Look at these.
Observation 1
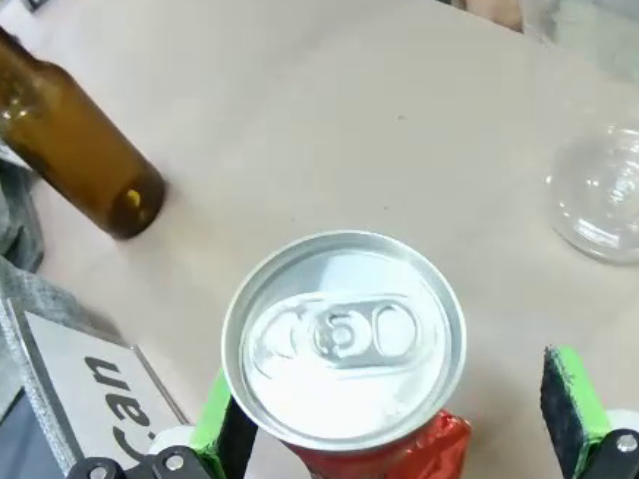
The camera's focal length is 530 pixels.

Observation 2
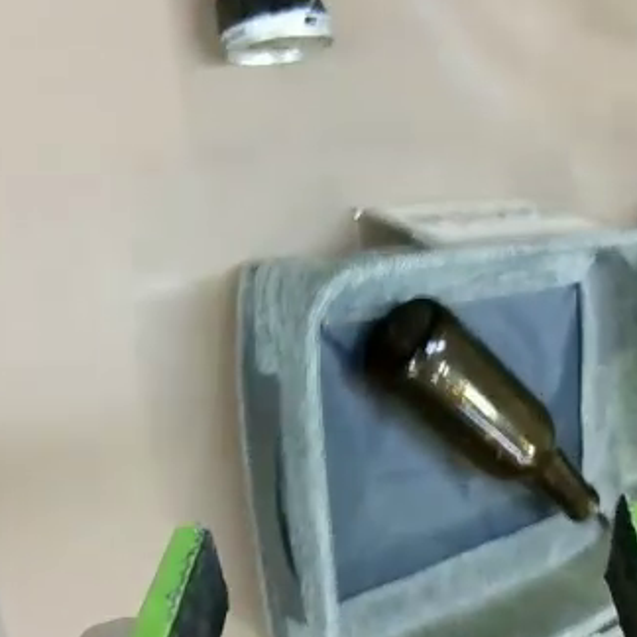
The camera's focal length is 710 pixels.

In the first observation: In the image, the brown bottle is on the left.
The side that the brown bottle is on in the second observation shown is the right.
